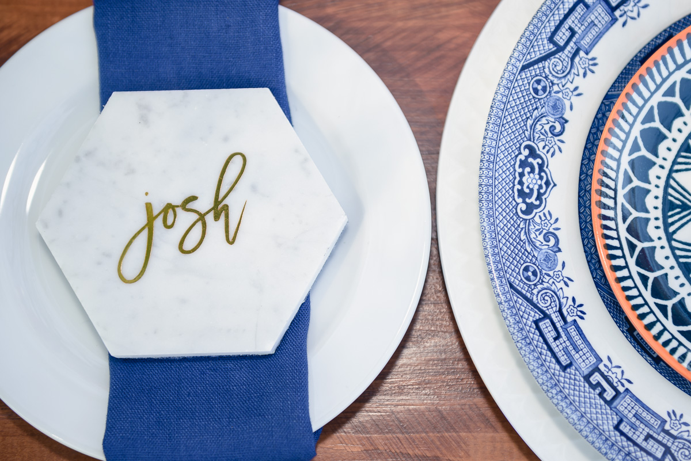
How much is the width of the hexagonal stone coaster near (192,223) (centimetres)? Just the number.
10.3
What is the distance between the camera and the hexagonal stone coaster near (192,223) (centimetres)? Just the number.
20.6
